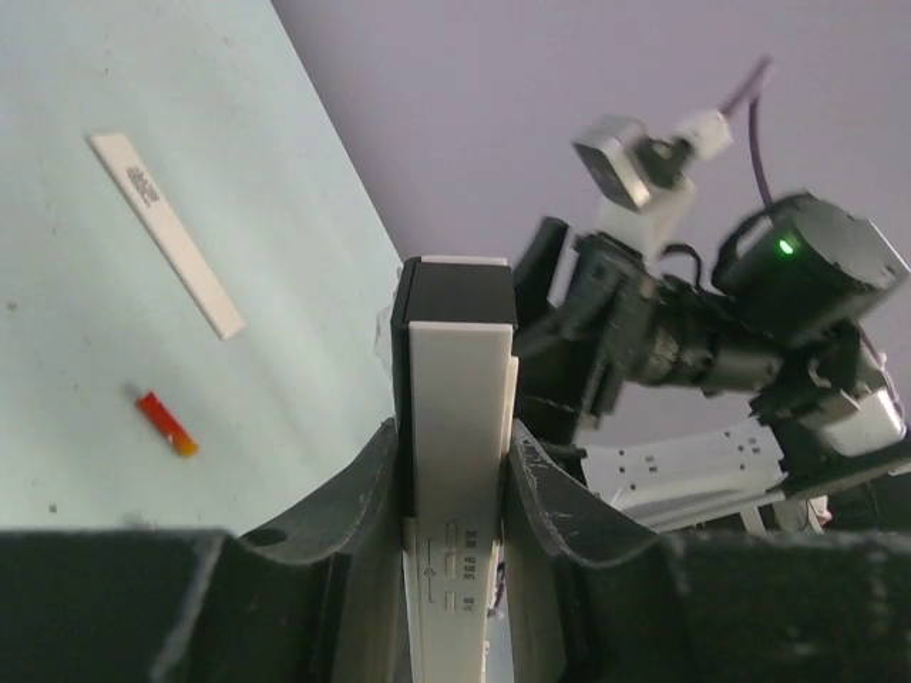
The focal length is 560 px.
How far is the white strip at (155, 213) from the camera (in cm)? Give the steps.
True span ≈ 15.1 cm
Edges: (104, 134), (233, 333)
Apparent span = √((233 - 104)² + (333 - 134)²) = 237 px
Depth = focal length × true span / apparent span = 560 × 15.1 / 237 = 35.7 cm
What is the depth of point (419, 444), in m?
0.112
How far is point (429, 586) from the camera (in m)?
0.140
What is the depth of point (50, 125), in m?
0.324
